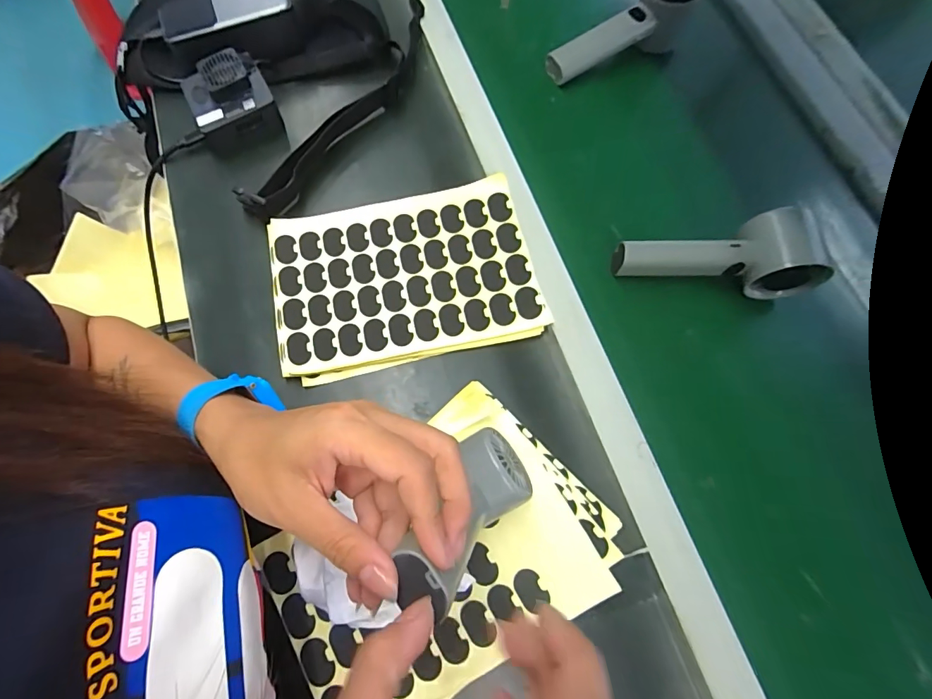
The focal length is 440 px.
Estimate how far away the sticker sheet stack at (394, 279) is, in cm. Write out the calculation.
Edge pixels: (273, 307), (529, 254)
True span ~ 23.2 cm
Apparent span = sqrt((529 - 273)**2 + (307 - 254)**2) = 261 px
Distance from the camera = focal length * true span / apparent span = 440 * 23.2 / 261 = 39.1 cm
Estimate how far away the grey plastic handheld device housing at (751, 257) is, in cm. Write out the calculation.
Edge pixels: (613, 274), (818, 231)
True span ~ 17.6 cm
Apparent span = sqrt((818 - 613)**2 + (274 - 231)**2) = 209 px
Distance from the camera = focal length * true span / apparent span = 440 * 17.6 / 209 = 37.1 cm
